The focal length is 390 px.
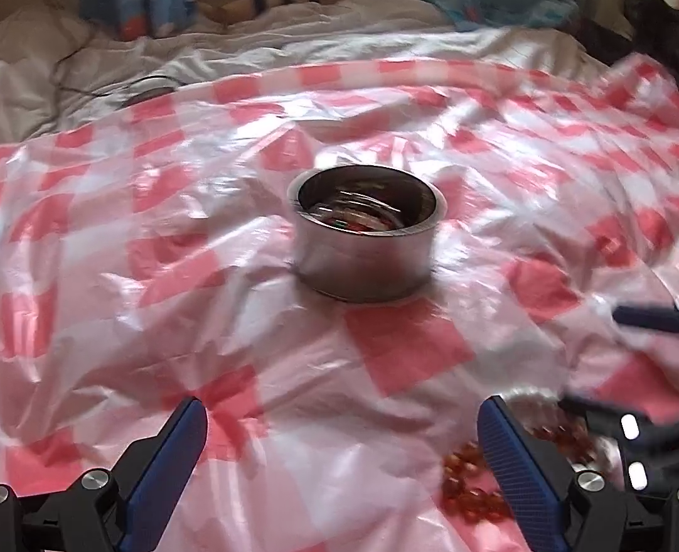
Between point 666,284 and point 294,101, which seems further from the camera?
point 294,101

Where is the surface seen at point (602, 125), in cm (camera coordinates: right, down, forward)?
(45.5, -26.9, 52.2)

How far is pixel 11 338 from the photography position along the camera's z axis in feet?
0.58

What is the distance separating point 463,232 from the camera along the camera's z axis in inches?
11.37

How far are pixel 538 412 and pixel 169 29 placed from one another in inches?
34.28

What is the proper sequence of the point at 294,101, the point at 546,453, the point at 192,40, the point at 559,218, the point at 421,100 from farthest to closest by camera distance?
the point at 192,40 > the point at 421,100 > the point at 294,101 > the point at 559,218 > the point at 546,453

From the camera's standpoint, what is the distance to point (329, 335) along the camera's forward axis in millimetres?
204

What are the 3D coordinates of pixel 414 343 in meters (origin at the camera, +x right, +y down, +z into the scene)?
(0.040, 0.036, 0.202)

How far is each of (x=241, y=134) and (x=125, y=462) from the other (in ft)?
1.12

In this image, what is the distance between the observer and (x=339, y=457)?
165 mm

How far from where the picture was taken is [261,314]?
0.22 metres

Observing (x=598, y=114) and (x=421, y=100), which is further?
(x=598, y=114)

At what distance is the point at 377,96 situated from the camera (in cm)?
45.4

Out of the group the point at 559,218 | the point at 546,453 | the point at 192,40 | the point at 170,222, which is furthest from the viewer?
the point at 192,40

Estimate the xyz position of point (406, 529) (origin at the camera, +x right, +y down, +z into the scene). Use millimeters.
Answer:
(30, 110, 140)

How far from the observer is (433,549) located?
0.435 feet

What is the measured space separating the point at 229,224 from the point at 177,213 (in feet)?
0.13

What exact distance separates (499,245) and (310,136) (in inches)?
8.05

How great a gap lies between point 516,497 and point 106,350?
0.20m

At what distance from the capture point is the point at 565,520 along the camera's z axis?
2.28 inches

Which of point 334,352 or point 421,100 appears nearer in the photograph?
point 334,352

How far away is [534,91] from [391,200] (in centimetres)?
52.9

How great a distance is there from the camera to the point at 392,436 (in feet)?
0.57
